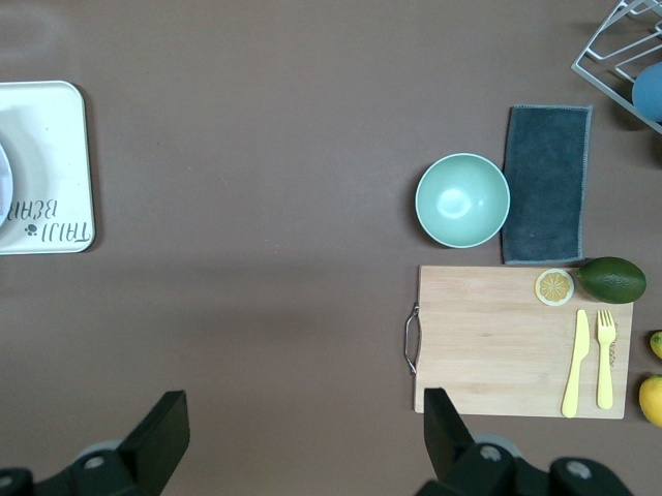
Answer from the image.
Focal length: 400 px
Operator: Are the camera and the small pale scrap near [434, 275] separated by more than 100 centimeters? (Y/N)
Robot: not in the image
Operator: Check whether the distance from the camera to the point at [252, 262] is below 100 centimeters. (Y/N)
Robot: Y
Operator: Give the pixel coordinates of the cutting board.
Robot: [495, 336]
